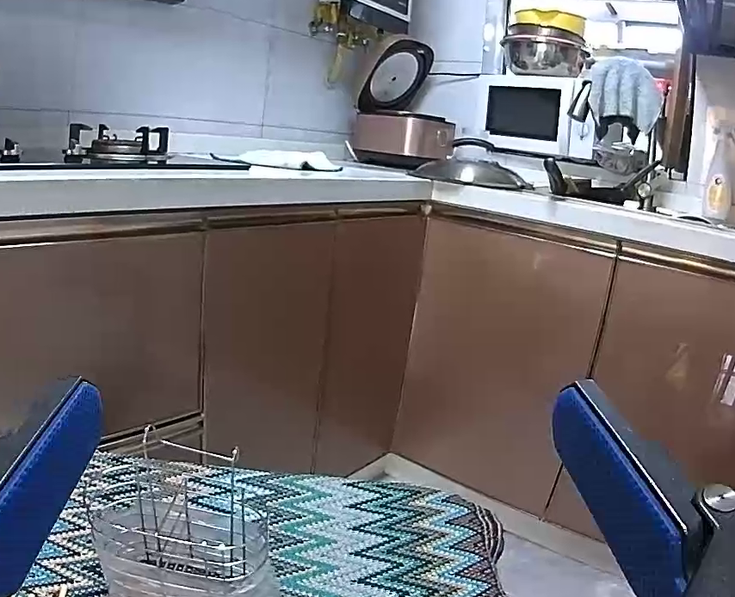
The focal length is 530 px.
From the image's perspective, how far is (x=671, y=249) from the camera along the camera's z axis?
34.77 inches

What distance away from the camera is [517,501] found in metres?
1.168

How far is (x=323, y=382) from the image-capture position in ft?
3.513

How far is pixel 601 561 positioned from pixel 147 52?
5.267ft

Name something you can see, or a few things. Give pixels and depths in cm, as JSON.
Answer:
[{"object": "patterned cloth", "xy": [401, 589], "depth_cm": 46.9}]

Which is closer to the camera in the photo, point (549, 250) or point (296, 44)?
point (549, 250)

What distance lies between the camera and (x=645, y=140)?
123.4 centimetres

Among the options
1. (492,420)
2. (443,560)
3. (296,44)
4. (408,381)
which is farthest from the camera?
(296,44)

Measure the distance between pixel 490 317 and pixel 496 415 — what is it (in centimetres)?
22.7

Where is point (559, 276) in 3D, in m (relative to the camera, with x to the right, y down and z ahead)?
(0.393, -0.037, 1.035)

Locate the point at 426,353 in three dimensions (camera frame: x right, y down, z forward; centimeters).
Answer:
(14.2, 13.4, 126.9)

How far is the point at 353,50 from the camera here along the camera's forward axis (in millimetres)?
1620

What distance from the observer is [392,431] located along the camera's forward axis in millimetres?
1366

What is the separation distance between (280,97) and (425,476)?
3.745 feet

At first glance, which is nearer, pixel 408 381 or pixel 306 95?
pixel 408 381

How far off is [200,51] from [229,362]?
2.816 feet

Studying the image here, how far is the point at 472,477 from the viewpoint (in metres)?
1.242

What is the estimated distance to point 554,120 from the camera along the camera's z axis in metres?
1.461
